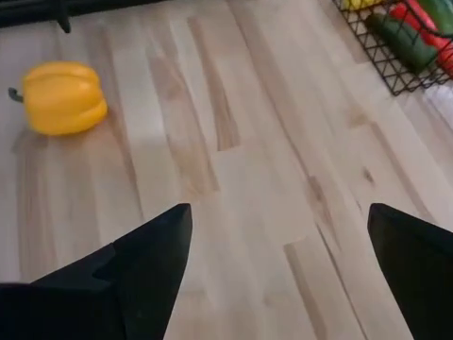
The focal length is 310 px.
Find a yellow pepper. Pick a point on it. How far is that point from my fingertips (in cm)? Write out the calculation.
Where the fingertips would meet: at (287, 220), depth ~ 10.9 cm
Yellow pepper: at (62, 99), depth ~ 31.5 cm
Ahead = object depth - fingertip depth = 31.5 - 10.9 = 20.6 cm
Right of the fingertips ~ -21.2 cm
Down from the fingertips ~ -8.9 cm
Straight-line distance = sqrt(ahead**2 + right**2 + down**2) = sqrt(20.6**2 + (-21.2)**2 + (-8.9)**2) = 30.9 cm
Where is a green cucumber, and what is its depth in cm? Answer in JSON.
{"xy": [416, 55], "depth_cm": 42.1}
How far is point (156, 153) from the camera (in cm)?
36.2
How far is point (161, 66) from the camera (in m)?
0.42
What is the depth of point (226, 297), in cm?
29.9
